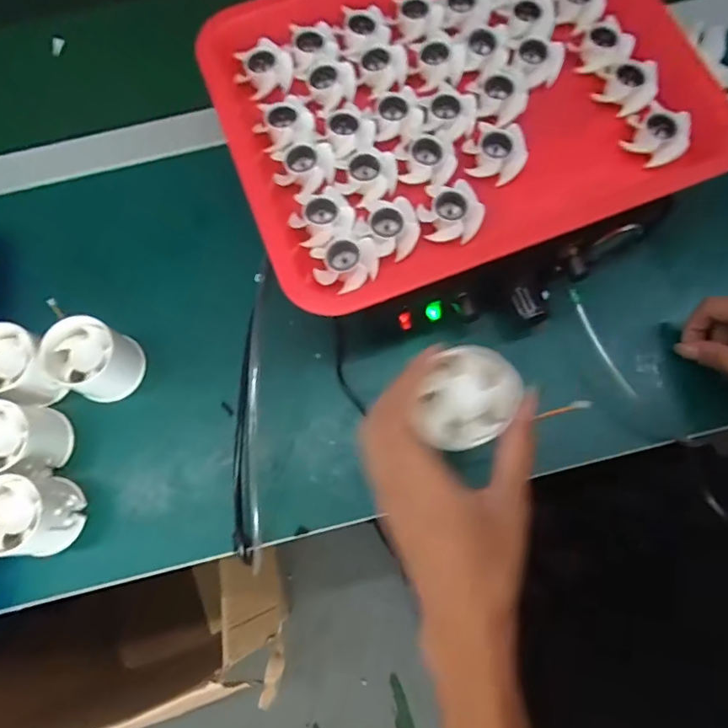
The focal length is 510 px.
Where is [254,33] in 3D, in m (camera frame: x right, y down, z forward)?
(-0.082, -0.249, 0.390)

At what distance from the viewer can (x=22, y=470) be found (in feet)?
1.180

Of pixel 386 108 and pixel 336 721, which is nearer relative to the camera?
pixel 386 108

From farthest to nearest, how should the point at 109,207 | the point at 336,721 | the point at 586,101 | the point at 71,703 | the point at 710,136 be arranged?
the point at 336,721 > the point at 71,703 > the point at 109,207 > the point at 586,101 > the point at 710,136

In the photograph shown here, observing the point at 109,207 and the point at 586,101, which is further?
the point at 109,207

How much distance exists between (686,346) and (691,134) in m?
0.151

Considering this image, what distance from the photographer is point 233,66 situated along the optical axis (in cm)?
39.7

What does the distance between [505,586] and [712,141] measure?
1.067 ft

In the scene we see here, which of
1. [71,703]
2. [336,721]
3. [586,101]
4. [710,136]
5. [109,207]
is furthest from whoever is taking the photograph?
[336,721]

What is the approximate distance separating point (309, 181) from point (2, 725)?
0.969 metres

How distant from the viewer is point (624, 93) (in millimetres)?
375

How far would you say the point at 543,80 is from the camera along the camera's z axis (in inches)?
15.27

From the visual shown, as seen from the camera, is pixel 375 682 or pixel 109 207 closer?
pixel 109 207

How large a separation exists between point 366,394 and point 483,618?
0.188m

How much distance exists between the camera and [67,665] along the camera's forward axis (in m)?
0.947

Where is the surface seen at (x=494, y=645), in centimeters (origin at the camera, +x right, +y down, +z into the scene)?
(6.6, 14.2, 25.7)

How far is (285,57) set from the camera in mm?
391

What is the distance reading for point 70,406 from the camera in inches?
16.08

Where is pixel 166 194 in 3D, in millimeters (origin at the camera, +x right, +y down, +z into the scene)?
(-170, -146, 446)

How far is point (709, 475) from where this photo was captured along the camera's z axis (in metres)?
0.498

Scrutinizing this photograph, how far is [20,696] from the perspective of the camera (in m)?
0.837

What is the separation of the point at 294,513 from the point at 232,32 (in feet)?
1.182

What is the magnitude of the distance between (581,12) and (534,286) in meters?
0.211
